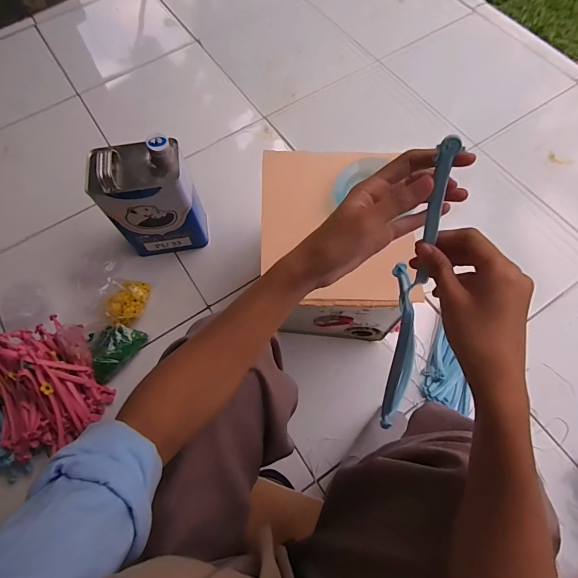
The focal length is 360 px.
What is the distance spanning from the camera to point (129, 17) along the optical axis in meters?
1.37

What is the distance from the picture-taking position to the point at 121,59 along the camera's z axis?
1433 millimetres

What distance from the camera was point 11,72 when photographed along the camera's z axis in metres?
1.09

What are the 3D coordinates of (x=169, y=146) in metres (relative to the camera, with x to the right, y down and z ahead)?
(-0.210, -0.249, 0.618)

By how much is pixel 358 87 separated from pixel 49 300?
2.881 ft

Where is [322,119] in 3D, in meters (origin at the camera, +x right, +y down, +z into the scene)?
(0.086, -0.441, 0.930)

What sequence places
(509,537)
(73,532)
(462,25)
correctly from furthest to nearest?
(462,25) → (509,537) → (73,532)

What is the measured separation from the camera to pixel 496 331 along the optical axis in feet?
0.79

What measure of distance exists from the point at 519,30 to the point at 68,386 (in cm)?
150.7

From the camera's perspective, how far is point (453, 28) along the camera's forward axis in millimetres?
1098

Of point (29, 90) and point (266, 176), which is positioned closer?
point (266, 176)

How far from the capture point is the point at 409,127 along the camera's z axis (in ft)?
2.89

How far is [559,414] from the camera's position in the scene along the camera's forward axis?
2.234ft

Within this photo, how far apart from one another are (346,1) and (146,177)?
38.53 inches

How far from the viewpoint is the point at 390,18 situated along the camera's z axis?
43.93 inches

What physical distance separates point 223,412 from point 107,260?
56.1 centimetres

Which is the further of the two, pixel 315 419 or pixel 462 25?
pixel 462 25

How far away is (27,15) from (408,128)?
3.955ft

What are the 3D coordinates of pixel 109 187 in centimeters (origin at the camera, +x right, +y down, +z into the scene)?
(-30.7, -17.5, 60.2)

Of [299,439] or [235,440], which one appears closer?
[235,440]

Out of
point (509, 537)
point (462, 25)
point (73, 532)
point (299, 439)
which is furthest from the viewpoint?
point (462, 25)

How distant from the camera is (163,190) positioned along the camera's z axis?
623 millimetres

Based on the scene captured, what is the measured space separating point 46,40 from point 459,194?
57.41 inches
